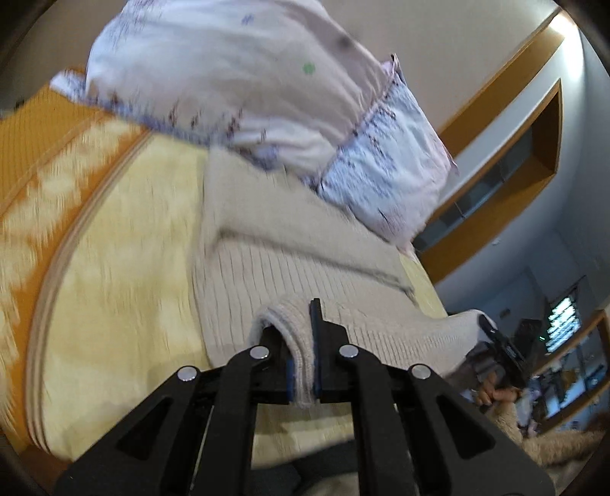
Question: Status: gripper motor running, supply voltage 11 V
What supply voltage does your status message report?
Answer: 11 V

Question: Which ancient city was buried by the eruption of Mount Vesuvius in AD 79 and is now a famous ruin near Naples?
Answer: The city was Pompeii.

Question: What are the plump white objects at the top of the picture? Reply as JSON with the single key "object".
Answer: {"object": "pillows"}

Question: What's the distance to the beige ribbed knit garment at x=267, y=263 from the camera position?
Answer: 269 millimetres

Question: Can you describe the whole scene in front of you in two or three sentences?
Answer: I'm looking at a bed with a yellow and orange patterned cover, with a beige knit garment spread out on it and white patterned pillows behind. My black gripper is at the bottom, close to part of the garment. On the right, a person's hand is near another dark device that seems to hold the other end of the garment.

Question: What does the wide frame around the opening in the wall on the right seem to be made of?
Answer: Wood, by the look of it

Question: What is the depth value of the pale yellow bedspread at x=122, y=267?
Answer: 149 millimetres

